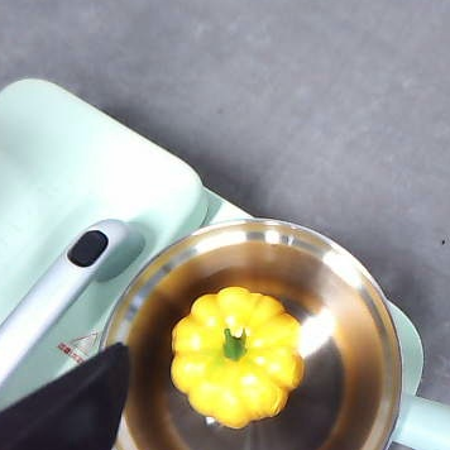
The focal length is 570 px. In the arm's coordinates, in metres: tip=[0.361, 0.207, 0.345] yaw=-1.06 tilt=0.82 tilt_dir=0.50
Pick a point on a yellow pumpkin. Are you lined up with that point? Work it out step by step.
Yellow pumpkin: pixel (237, 353)
Where the gripper would land if it went straight down: (294, 442)
Gap right in the image ≈ -0.034 m
Gap up in the image ≈ 0.046 m
Image right, in the arm's axes = (cos(yaw), sin(yaw)) = (cos(-1.06), sin(-1.06)) = (0.489, -0.872)
Image up, in the arm's axes = (-sin(yaw), cos(yaw)) = (0.872, 0.489)
Move = gap right × image right + gap up × image up = -0.034 × (0.489, -0.872) + 0.046 × (0.872, 0.489) = (0.023, 0.052) m
New position = tip + move = (0.361, 0.207) + (0.023, 0.052) = (0.384, 0.259) m
Length of the move = √(0.023² + 0.052²) = 0.057 m
Lined up (within 0.02 m)? 0.057 ≥ 0.02, so no
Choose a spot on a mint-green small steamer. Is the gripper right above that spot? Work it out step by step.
Mint-green small steamer: pixel (51, 175)
Where the gripper would land if it went straight down: (294, 442)
Gap right in the image ≈ -0.162 m
Gap up in the image ≈ 0.162 m
Image right, in the arm's axes = (cos(yaw), sin(yaw)) = (cos(-1.06), sin(-1.06)) = (0.489, -0.872)
Image up, in the arm's axes = (-sin(yaw), cos(yaw)) = (0.872, 0.489)
Move = gap right × image right + gap up × image up = -0.162 × (0.489, -0.872) + 0.162 × (0.872, 0.489) = (0.062, 0.220) m
New position = tip + move = (0.361, 0.207) + (0.062, 0.220) = (0.423, 0.427) m
Length of the move = √(0.062² + 0.220²) = 0.229 m
Lined up (within 0.02 m)? 0.229 ≥ 0.02, so no
